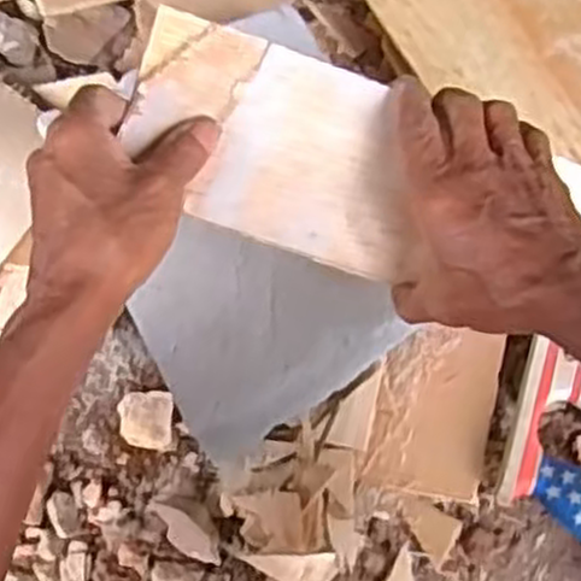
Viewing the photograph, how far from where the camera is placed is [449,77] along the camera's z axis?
69.5 centimetres

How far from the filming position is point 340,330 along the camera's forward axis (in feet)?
1.929

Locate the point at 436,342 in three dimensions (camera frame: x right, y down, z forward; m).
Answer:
(0.106, 0.038, 0.677)

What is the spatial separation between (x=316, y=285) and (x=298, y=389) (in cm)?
6.7

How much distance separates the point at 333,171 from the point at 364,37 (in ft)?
0.944

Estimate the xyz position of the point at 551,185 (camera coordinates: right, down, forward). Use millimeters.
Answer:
(136, -55, 484)

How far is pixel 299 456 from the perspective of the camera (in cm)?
66.5

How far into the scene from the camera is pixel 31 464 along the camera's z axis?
1.287 feet

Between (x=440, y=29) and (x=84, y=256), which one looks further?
(x=440, y=29)

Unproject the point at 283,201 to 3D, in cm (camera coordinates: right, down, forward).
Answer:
(-0.3, -4.8, 50.9)

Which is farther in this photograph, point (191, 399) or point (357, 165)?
point (191, 399)

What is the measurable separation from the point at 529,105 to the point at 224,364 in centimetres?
30.9

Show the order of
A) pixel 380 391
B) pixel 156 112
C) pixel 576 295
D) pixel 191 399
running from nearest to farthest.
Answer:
pixel 576 295
pixel 156 112
pixel 191 399
pixel 380 391

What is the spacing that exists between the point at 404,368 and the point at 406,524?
11.2 cm

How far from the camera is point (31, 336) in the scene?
0.407m

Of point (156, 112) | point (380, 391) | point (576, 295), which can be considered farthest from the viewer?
point (380, 391)

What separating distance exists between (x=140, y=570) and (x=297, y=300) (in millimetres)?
237

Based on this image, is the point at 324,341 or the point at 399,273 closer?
the point at 399,273

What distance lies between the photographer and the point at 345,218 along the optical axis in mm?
514

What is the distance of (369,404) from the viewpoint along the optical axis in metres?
0.670

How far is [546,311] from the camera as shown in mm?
433

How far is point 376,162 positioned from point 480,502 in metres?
0.279

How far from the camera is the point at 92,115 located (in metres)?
0.458
